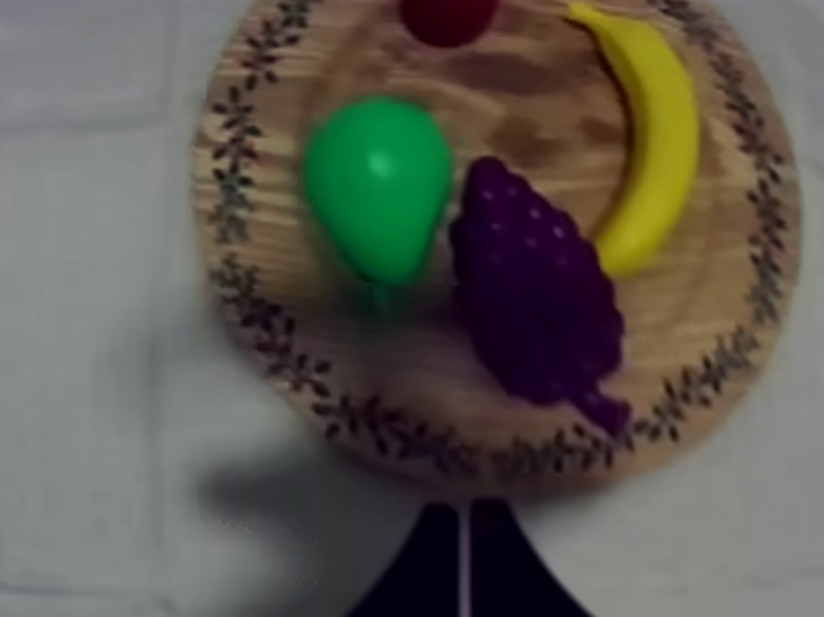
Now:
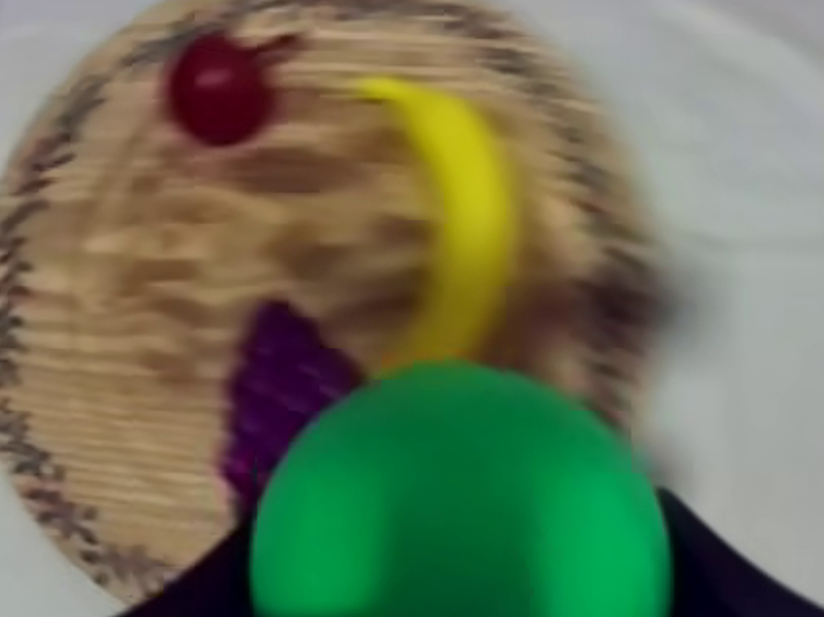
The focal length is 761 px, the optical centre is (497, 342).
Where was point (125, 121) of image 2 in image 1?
[350, 14]
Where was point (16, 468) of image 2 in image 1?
[242, 320]
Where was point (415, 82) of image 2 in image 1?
[609, 15]
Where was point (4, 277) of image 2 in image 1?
[232, 140]
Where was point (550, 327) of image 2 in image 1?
[718, 222]
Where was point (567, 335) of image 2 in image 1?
[737, 235]
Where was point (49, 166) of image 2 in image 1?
[276, 45]
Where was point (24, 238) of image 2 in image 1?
[252, 106]
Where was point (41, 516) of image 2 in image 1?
[270, 369]
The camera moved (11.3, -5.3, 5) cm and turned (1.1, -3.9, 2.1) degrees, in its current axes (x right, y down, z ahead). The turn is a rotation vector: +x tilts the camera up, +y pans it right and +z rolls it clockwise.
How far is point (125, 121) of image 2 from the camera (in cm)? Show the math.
Same point in image 1: (350, 14)
Lens distortion: too large to triangulate
Estimated depth ≈ 29.6 cm
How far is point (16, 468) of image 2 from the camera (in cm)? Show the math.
Same point in image 1: (242, 320)
Lens distortion: too large to triangulate
Estimated depth ≈ 27.2 cm
